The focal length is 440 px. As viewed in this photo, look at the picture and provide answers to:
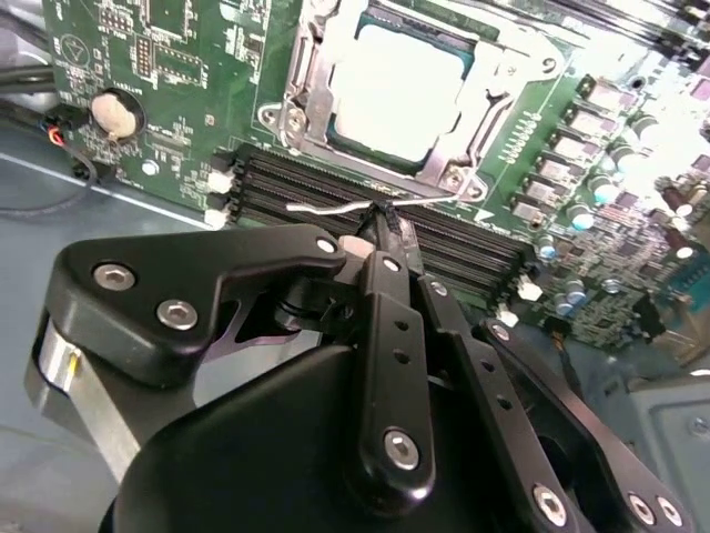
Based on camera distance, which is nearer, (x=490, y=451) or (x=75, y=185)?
(x=490, y=451)

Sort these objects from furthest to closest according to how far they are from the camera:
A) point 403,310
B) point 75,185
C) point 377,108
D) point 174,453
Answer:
1. point 75,185
2. point 377,108
3. point 403,310
4. point 174,453

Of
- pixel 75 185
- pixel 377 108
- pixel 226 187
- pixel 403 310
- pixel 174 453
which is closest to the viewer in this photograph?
pixel 174 453

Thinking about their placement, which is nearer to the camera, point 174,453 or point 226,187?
point 174,453

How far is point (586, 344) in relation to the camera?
0.242m

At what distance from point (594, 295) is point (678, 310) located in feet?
0.118

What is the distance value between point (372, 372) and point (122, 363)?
0.041 metres

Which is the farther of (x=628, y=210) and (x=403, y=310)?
(x=628, y=210)

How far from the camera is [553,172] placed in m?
0.175

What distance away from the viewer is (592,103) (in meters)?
0.157

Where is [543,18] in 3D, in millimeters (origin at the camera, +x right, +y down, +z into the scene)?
(64, -82, 147)

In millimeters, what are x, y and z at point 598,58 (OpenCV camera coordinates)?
(86, -72, 152)

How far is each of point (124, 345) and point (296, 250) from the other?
48 millimetres

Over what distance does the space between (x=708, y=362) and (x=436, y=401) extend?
0.168 m

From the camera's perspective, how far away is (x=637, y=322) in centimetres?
22.0

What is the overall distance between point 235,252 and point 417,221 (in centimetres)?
12.4

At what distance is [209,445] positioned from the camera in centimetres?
6.0

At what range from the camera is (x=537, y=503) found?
65 mm

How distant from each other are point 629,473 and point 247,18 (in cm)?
18.1

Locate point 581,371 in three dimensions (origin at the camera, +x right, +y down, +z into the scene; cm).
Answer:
(11.6, 5.5, 22.3)

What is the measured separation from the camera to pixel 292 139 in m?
0.188

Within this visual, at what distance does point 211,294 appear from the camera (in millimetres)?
81

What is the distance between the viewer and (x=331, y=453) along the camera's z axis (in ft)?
0.221
